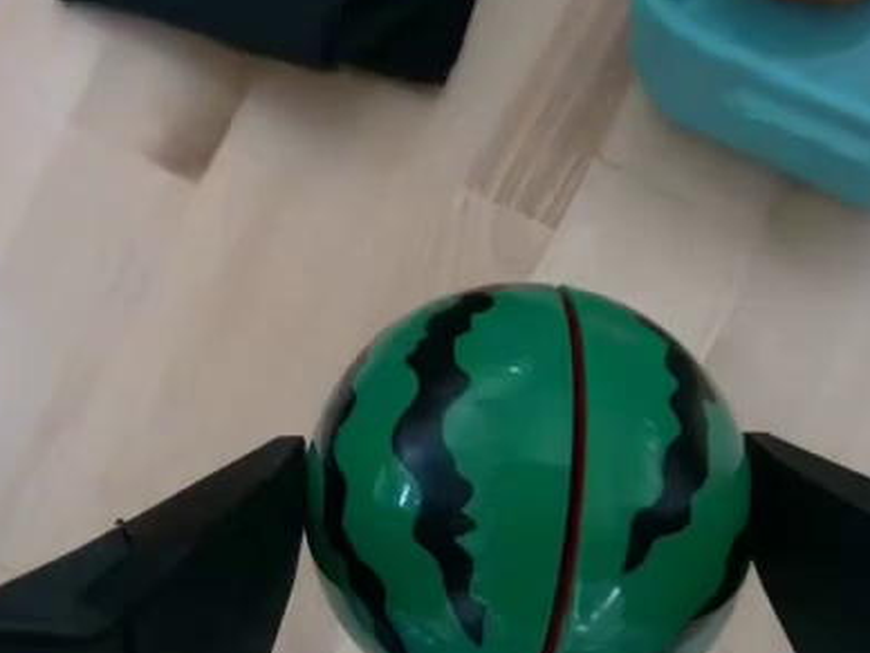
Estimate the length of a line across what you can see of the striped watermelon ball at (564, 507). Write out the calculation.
Actual span ≈ 5.5 cm
Edges: (308, 507), (750, 507)
Span in pixels = 750 - 308 = 442 px
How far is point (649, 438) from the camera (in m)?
0.082
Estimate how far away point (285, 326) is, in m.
0.195
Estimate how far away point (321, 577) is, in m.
0.093
